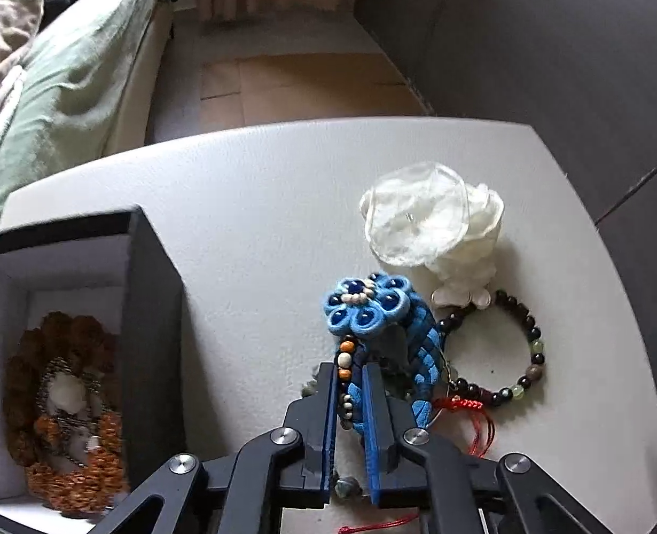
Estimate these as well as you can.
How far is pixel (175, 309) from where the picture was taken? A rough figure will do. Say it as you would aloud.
five inches

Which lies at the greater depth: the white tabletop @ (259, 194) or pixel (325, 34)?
pixel (325, 34)

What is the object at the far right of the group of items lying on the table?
It is a bracelet strung with dark, round beads and a few paler ones.

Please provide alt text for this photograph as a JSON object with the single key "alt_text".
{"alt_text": "A black gripper reaches toward a pile of handmade jewelry on a white table, beside an open box holding more beaded pieces."}

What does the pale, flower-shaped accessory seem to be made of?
It seems to be made of thin, gathered white fabric.

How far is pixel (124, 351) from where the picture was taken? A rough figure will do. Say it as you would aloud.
three inches

